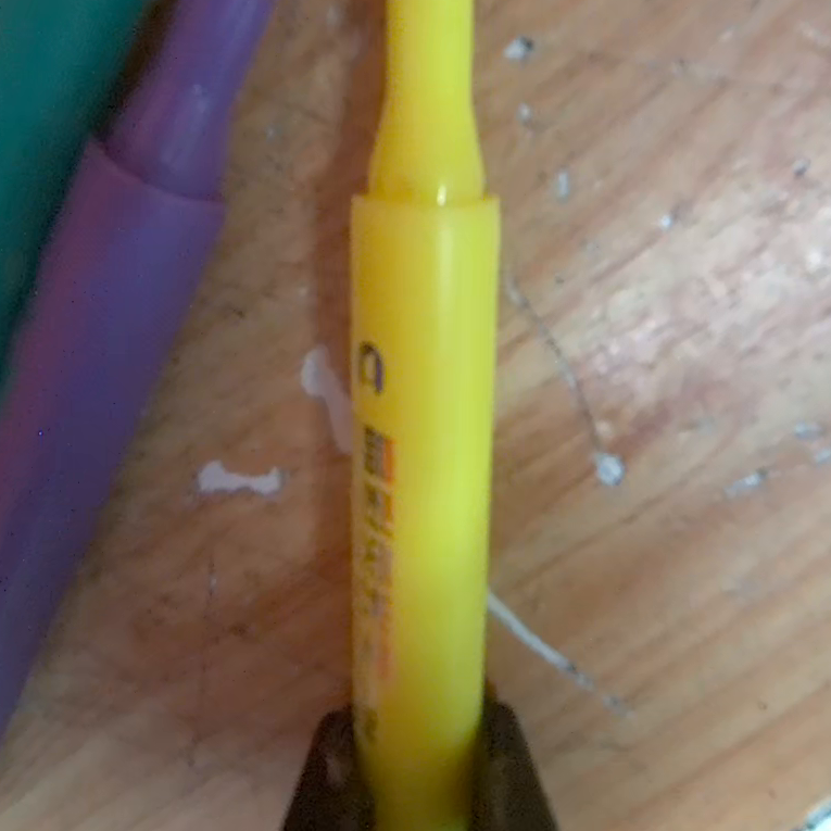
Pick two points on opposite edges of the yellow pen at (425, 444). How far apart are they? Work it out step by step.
True span: about 1.3 cm
Edge pixels: (359, 444), (491, 444)
Span in pixels = 491 - 359 = 132 px
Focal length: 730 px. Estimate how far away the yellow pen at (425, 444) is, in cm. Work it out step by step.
Distance from the camera = focal length * true span / span in pixels = 730 * 1.3 / 132 = 7.2 cm
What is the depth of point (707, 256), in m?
0.081
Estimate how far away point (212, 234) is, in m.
0.074
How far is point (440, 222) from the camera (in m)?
0.067
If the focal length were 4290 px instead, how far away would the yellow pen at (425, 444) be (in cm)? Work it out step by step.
Distance from the camera = focal length * true span / span in pixels = 4290 * 1.3 / 132 = 42.2 cm
